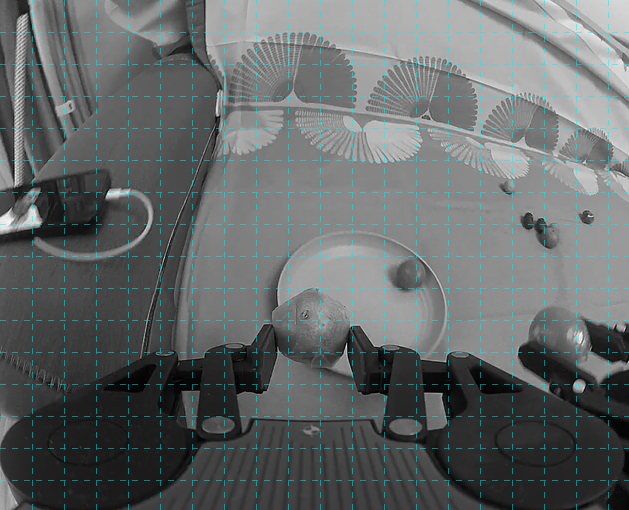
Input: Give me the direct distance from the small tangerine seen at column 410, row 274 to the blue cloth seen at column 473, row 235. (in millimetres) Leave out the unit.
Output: 180
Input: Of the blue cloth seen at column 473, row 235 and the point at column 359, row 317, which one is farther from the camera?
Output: blue cloth seen at column 473, row 235
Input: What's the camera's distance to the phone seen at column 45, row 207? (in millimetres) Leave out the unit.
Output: 217
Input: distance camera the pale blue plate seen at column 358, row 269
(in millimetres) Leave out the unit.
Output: 414
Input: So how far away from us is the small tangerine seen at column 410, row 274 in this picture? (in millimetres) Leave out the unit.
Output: 389
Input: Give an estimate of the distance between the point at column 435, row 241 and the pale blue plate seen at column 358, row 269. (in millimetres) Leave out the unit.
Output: 148
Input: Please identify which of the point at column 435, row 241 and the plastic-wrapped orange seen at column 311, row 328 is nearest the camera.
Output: plastic-wrapped orange seen at column 311, row 328
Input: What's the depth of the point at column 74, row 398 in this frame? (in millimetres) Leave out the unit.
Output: 57
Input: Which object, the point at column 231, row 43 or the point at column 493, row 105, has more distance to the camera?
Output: point at column 493, row 105
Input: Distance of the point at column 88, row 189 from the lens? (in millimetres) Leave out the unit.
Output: 242
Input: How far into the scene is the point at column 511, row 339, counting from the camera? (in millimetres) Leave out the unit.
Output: 358
